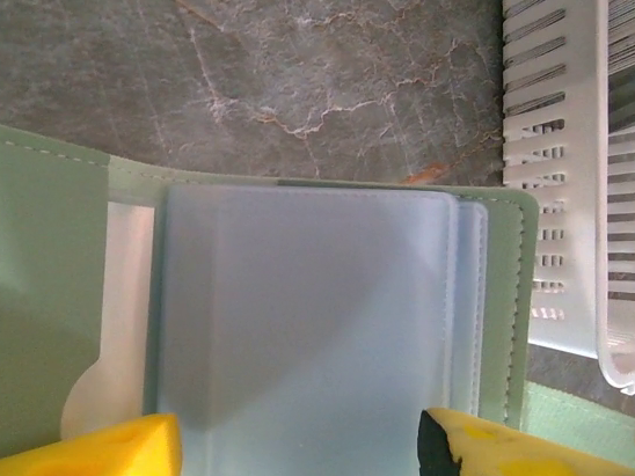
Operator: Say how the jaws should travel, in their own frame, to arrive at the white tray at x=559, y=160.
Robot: Right: 9.2 cm, up: 3.6 cm, forward: 9.3 cm
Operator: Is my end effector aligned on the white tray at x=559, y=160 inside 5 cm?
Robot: No
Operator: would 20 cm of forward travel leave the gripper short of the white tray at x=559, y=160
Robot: No
